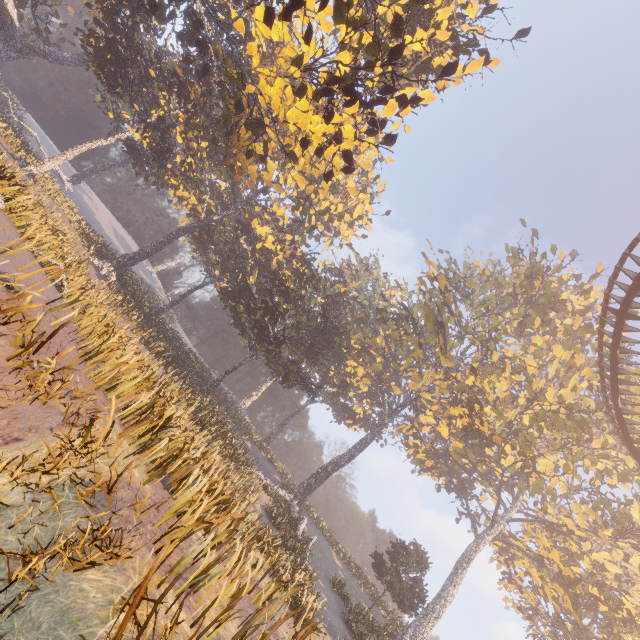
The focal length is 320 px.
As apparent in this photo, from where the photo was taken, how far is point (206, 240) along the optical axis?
4009 centimetres

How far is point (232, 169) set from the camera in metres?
33.3

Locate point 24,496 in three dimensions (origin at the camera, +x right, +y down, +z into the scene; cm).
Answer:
(-440, 263, 477)

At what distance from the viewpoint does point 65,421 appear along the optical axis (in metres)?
6.13

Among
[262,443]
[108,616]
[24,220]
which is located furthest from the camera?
[262,443]

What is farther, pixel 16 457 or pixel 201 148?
pixel 201 148

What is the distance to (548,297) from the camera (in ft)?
108

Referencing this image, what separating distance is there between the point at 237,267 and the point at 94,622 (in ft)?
124

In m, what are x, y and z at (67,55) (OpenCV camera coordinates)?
(-29.24, -30.63, 37.06)

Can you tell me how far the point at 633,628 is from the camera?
22188 mm

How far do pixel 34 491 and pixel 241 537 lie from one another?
8.39m

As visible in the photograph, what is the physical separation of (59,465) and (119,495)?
116cm

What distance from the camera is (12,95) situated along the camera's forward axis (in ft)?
191

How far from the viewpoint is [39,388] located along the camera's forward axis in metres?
6.00

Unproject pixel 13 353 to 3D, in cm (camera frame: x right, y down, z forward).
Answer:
(-583, 64, 609)

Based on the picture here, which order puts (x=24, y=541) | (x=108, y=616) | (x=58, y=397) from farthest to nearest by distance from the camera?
1. (x=58, y=397)
2. (x=24, y=541)
3. (x=108, y=616)

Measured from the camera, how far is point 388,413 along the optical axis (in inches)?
1389

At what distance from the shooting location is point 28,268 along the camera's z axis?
33.3ft

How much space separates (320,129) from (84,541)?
17411 millimetres

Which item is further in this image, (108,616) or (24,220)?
(24,220)

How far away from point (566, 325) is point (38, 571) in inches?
1442

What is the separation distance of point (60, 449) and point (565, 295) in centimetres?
4263
